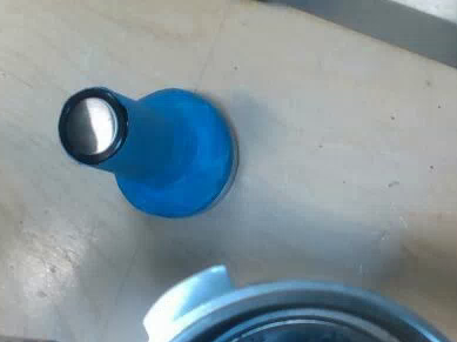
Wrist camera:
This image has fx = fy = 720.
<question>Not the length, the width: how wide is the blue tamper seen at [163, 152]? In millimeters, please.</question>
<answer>~47 millimeters</answer>
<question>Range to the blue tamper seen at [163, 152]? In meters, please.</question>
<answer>~0.252 meters</answer>
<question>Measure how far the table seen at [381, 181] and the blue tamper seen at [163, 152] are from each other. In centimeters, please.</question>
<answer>~8.2 centimeters</answer>
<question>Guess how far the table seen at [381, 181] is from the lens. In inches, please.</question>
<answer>~10.8 inches</answer>
